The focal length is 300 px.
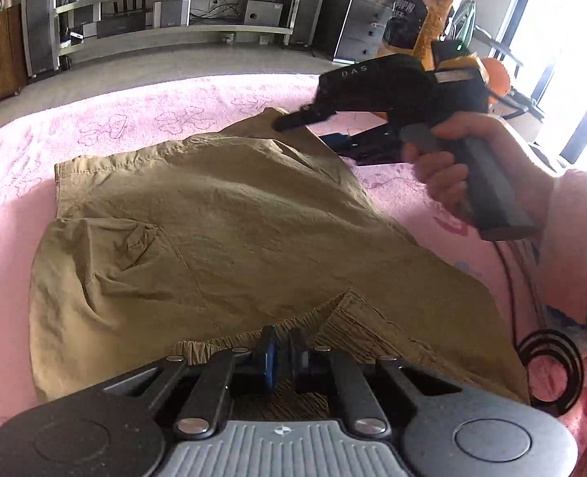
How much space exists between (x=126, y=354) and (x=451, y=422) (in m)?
0.139

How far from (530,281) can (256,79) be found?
1.467 ft

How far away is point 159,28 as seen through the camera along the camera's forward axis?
1428 mm

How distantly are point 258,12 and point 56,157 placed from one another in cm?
209.1

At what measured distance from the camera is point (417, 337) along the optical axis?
15.2 centimetres

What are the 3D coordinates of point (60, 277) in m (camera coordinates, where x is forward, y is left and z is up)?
(0.141, 0.140, -0.020)

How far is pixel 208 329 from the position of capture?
0.458ft

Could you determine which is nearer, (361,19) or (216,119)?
(216,119)

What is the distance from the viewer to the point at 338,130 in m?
0.351

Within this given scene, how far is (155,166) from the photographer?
0.226 m

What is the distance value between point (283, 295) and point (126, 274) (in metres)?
0.092

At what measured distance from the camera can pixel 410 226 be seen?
10.25 inches

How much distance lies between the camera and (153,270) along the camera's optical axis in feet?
0.528

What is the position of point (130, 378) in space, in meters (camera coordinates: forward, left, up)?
(0.071, 0.047, -0.040)

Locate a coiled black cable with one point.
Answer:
(553,370)

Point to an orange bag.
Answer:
(423,21)

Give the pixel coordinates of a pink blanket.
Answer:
[18, 151]

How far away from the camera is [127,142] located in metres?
0.261

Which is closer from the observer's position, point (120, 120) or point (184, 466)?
point (184, 466)

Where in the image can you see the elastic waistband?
[221, 343]

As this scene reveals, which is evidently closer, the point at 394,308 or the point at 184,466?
the point at 184,466
